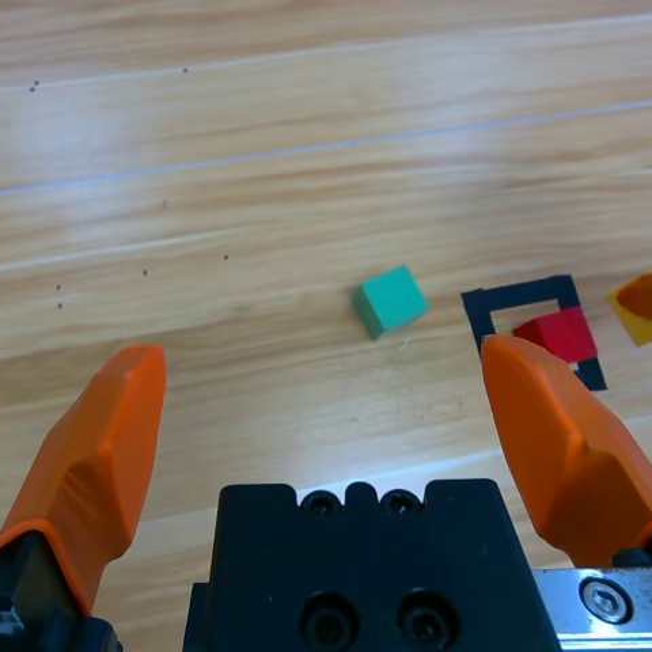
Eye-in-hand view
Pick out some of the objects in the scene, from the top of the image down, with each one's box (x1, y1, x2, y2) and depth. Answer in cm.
green cube: [353, 266, 429, 340]; 40.4 cm
red cube: [513, 307, 598, 363]; 41.6 cm

